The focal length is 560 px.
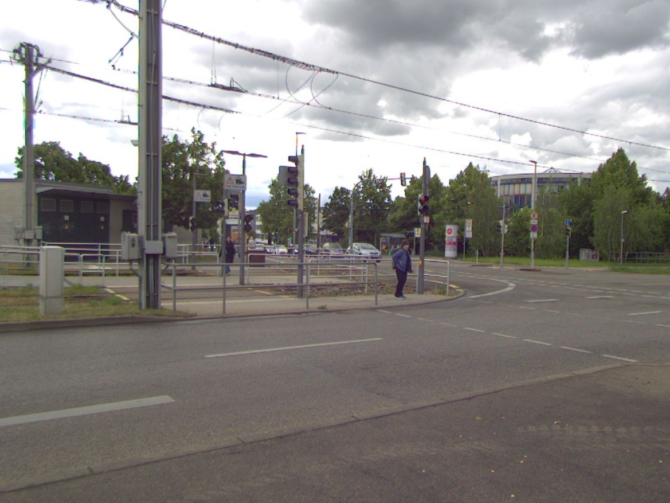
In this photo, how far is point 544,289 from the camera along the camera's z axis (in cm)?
1851

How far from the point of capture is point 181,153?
30.7m

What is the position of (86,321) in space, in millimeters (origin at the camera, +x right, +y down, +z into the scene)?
(-4260, 1145, 9616)

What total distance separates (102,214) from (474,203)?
4226cm

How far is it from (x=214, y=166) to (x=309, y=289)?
17.5 metres

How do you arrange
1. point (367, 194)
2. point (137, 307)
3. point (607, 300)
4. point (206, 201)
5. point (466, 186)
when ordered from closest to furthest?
point (137, 307)
point (607, 300)
point (206, 201)
point (466, 186)
point (367, 194)

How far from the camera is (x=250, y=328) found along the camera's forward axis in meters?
9.24

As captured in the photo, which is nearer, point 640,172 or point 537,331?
point 537,331

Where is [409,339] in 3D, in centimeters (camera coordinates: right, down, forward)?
(112, 128, 858)

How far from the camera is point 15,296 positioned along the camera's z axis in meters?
13.0

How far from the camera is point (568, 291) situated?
59.8 feet

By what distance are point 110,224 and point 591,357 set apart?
2958cm

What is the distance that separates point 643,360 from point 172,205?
94.0 ft

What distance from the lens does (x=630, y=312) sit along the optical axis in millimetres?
12830

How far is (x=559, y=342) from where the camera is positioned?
28.4 ft

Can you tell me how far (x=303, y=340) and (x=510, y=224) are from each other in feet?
216

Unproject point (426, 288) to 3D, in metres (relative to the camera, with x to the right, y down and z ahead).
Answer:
(2.87, 1.13, 17.82)

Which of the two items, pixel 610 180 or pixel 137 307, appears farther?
pixel 610 180

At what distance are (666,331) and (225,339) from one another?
753 cm

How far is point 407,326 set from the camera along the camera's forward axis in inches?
390

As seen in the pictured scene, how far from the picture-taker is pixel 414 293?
50.5 feet

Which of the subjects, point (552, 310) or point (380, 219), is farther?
point (380, 219)

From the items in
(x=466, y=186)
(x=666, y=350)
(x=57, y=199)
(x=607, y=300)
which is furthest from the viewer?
(x=466, y=186)
